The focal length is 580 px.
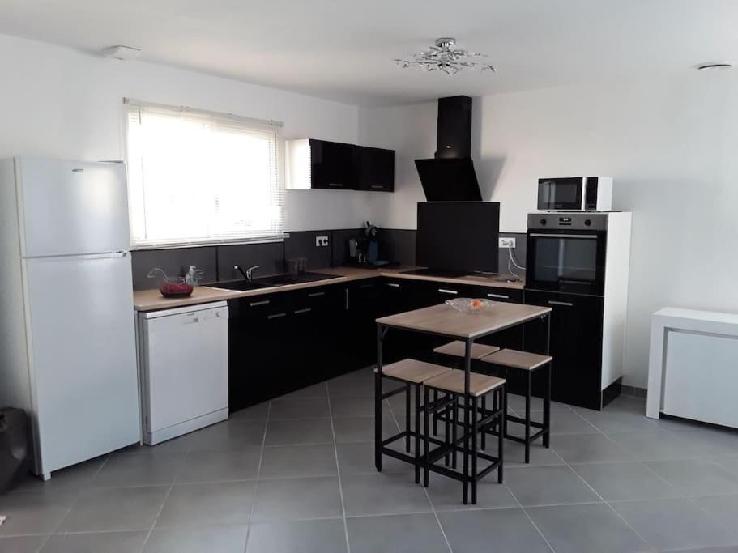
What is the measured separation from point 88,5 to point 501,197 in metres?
3.58

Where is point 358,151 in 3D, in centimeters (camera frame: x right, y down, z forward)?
(-10, -120, 554)

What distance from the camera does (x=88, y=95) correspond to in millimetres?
3779

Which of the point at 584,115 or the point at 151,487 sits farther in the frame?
the point at 584,115

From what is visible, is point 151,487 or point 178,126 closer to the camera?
point 151,487

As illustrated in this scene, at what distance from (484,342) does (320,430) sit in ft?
5.42

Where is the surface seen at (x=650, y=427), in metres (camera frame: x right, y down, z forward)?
(1.98, 1.06, 4.06)

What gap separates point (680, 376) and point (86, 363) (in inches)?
154

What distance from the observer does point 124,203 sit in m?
3.47

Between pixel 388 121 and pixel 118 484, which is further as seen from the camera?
pixel 388 121

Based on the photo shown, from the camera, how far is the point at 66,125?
3686 mm

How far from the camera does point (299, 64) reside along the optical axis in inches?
161

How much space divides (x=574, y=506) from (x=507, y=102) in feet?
11.5

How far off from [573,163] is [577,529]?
3.11 meters

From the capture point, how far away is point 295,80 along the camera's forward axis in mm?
4637

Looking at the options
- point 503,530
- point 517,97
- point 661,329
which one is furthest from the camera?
point 517,97

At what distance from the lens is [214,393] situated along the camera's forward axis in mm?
4012

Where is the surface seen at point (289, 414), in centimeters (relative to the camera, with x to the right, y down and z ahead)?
(-59, 102, 427)

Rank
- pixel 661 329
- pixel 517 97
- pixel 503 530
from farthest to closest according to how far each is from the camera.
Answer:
pixel 517 97 > pixel 661 329 > pixel 503 530

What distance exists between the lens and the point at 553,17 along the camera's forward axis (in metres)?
3.02

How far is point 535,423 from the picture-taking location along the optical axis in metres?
3.66

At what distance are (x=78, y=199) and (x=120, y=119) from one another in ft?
3.18

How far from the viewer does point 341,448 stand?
366 cm
